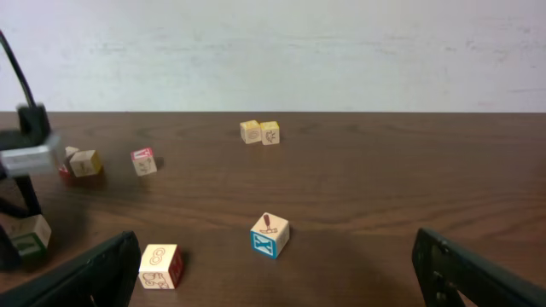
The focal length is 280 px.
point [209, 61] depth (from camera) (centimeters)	55.6
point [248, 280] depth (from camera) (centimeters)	26.7
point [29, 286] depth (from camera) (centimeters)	5.9
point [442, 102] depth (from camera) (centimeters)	55.2
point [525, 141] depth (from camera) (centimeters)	46.9
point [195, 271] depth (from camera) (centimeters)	27.6
